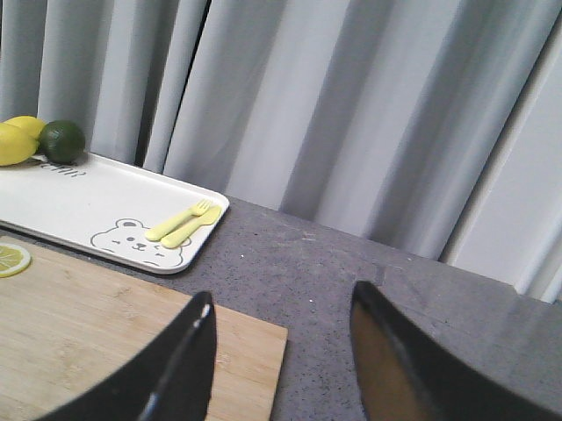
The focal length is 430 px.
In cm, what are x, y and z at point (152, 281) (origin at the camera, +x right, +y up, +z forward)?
(-14.4, -9.2, 49.4)

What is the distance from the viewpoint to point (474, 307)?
0.65 m

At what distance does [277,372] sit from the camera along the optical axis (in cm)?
39.8

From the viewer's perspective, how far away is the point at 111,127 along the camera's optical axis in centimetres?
77.7

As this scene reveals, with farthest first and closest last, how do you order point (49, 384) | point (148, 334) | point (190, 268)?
point (190, 268) → point (148, 334) → point (49, 384)

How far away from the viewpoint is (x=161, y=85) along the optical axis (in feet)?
2.48

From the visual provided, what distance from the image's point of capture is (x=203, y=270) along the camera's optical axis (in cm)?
54.5

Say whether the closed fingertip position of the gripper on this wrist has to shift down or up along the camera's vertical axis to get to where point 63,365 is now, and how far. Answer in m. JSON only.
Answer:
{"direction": "down", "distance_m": 0.098}

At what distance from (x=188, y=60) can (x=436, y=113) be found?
1.377 ft

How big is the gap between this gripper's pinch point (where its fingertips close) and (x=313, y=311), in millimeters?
426

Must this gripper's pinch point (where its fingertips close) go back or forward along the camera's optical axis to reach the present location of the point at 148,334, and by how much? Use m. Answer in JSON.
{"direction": "forward", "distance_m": 0.280}

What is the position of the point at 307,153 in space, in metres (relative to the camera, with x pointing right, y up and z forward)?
(0.052, 0.081, 0.754)

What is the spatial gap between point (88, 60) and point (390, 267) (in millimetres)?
633

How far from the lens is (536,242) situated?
714mm

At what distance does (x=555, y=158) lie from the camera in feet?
2.18

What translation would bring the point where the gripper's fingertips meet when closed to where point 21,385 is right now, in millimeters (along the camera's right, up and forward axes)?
(-190, -103, 201)

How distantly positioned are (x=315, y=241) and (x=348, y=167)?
0.15 metres

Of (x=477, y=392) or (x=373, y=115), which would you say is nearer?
(x=477, y=392)

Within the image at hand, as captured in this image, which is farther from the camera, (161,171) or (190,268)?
(161,171)

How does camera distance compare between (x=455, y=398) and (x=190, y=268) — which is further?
(x=190, y=268)

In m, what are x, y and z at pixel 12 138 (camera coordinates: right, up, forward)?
(-0.380, 0.089, 0.625)

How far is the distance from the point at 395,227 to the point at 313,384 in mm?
440

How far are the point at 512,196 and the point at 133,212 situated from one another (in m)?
0.59

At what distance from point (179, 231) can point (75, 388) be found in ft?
0.94

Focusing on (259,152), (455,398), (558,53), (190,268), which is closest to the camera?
(455,398)

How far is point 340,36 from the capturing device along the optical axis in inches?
26.38

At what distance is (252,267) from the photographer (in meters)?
0.58
